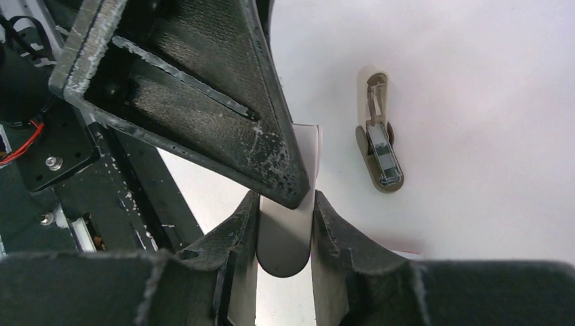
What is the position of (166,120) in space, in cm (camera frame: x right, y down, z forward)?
(-4.2, -1.4, 9.8)

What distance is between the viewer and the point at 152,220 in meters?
0.27

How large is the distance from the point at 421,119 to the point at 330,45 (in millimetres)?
125

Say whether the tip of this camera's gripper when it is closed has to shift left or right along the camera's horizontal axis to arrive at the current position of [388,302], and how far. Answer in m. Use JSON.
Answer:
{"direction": "right", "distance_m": 0.016}

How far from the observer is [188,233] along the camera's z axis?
26.5 cm

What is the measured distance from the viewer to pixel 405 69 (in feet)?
0.99

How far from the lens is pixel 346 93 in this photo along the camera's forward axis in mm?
298

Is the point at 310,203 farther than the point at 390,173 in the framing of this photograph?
No

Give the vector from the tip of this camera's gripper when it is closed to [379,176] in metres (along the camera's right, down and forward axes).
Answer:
(0.081, -0.006, 0.110)

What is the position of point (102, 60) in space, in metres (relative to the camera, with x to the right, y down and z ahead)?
(-0.054, -0.029, 0.082)

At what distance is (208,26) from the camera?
9.3cm

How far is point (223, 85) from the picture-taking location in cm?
9.7

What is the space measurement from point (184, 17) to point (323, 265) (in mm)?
88

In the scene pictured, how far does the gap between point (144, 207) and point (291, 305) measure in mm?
162

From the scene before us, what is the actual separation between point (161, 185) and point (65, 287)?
0.883 feet

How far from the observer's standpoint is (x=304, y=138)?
4.77 inches

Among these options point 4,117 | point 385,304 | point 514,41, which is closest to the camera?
point 385,304

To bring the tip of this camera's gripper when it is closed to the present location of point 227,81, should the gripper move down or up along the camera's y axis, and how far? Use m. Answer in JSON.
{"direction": "up", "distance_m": 0.044}

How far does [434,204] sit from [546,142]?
12.5cm

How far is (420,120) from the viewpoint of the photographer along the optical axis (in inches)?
11.19

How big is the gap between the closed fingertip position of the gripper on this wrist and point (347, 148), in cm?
14.5

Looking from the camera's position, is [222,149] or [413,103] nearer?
[222,149]

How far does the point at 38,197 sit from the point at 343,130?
0.30 metres

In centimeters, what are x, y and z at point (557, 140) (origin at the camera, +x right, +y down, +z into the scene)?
(25.0, -2.1, 27.0)

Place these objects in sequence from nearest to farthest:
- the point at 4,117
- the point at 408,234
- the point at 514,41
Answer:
the point at 408,234 → the point at 4,117 → the point at 514,41

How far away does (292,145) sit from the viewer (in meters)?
0.10

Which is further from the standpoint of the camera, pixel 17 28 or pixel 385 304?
pixel 17 28
